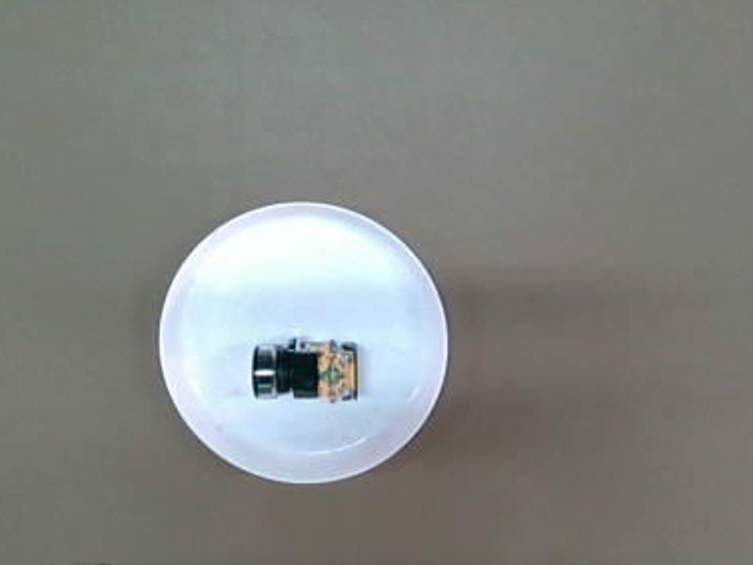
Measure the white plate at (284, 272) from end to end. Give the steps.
Real size: about 18.5 cm
Edges: (160, 343), (446, 343)
Apparent size = 446 - 160 = 286 px
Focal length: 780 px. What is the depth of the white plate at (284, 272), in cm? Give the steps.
Depth = focal length * real size / apparent size = 780 * 18.5 / 286 = 50.5 cm
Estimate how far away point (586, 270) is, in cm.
50.9
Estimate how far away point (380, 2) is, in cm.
48.1
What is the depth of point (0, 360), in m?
0.514
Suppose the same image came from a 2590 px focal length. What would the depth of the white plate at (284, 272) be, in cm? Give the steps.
Depth = focal length * real size / apparent size = 2590 * 18.5 / 286 = 167.5 cm
